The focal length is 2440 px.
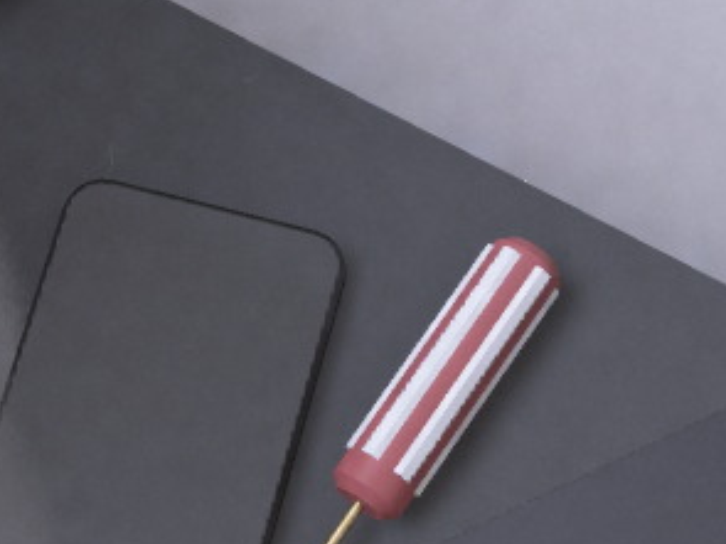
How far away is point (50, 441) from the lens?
24.24 inches

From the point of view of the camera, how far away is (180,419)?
2.024 ft

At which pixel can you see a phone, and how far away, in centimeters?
[124, 505], 61.0 centimeters

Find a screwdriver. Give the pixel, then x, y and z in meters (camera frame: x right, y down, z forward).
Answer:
(431, 397), at (0.017, 0.031, 0.604)

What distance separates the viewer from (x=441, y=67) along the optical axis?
1.975ft

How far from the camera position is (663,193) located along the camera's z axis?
600mm
